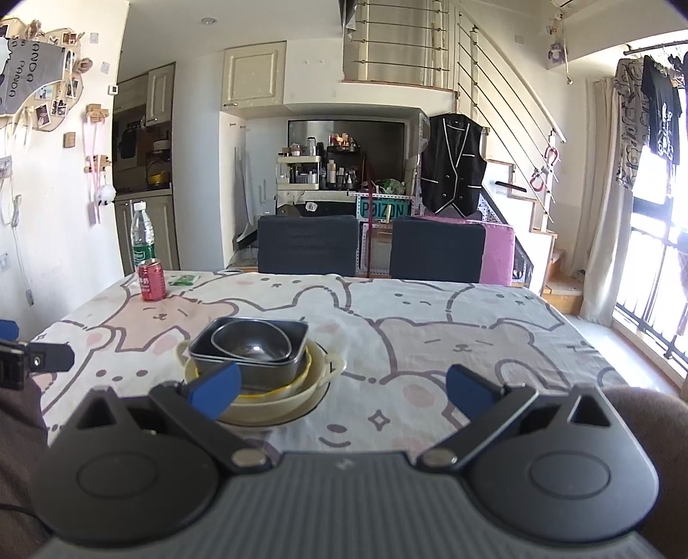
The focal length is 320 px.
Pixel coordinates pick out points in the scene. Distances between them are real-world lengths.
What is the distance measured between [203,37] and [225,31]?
0.617 feet

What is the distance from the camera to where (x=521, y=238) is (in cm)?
219.1

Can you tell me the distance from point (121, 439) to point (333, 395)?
38.6 cm

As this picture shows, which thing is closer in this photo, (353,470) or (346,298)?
(353,470)

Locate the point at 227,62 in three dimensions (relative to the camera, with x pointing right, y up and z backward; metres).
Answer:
(-0.854, 1.680, -1.782)

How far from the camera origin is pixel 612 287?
2098 mm

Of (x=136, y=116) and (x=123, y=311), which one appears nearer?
(x=123, y=311)

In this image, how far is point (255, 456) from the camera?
56 millimetres

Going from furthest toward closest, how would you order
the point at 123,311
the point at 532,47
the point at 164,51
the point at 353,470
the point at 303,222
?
the point at 532,47
the point at 164,51
the point at 303,222
the point at 123,311
the point at 353,470

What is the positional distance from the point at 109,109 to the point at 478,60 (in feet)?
7.655

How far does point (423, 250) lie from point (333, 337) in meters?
0.802

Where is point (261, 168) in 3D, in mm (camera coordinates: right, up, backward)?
(-722, 1082, -2599)

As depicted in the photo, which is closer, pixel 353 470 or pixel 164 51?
pixel 353 470

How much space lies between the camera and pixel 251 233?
259.8 cm

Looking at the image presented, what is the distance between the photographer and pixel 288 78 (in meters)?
1.841

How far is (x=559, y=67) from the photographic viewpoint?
6.260 ft

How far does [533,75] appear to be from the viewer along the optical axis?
6.869ft

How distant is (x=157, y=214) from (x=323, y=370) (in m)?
2.572

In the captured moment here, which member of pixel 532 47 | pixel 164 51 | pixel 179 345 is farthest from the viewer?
pixel 532 47

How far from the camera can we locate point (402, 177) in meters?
2.530

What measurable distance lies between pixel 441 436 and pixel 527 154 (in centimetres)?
235.4

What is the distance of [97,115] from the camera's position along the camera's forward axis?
0.876 meters

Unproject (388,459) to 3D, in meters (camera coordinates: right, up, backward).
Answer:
(0.009, -0.033, -0.057)
